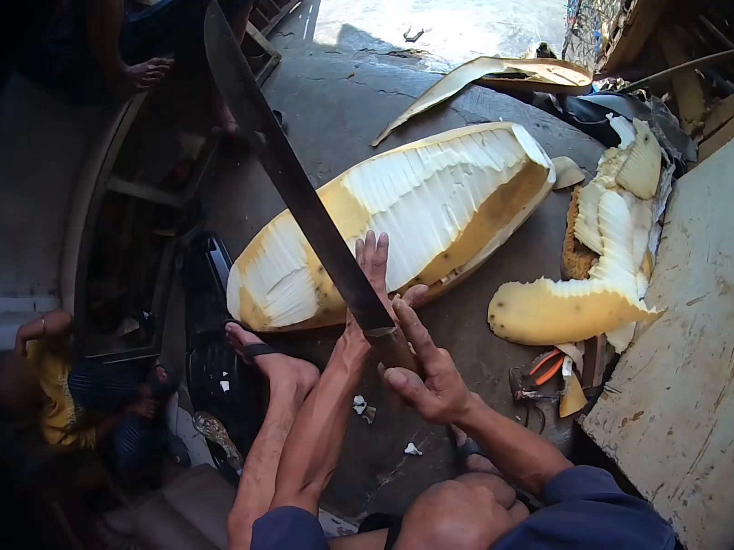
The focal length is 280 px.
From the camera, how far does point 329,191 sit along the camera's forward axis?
0.53 meters

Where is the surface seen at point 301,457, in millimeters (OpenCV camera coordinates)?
(-90, 235, 304)

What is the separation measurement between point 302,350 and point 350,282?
0.42m

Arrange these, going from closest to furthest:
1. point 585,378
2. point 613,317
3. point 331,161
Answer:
point 613,317, point 585,378, point 331,161

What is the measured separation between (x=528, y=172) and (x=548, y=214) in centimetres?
16.9

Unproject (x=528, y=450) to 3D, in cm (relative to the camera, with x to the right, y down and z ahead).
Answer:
(20.7, 23.2, 27.0)

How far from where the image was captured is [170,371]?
76.1cm

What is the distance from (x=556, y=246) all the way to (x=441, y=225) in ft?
0.86

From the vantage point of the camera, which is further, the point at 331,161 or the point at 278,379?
the point at 331,161

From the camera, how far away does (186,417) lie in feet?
2.50

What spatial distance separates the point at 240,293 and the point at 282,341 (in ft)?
0.46

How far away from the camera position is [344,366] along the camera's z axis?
386mm

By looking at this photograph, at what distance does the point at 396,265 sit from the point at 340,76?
0.59 meters

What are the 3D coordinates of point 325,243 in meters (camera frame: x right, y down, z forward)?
(-0.029, -0.023, 0.200)

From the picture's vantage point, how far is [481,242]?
443 millimetres

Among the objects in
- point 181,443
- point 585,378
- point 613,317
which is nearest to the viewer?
point 613,317

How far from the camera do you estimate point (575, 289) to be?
0.43m

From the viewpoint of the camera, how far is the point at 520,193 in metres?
0.39

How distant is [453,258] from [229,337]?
50.5cm

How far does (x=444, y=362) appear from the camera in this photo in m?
0.27

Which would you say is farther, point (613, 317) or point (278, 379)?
point (278, 379)

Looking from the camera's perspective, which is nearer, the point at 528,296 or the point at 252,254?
the point at 528,296

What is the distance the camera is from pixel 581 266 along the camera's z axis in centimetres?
44.0
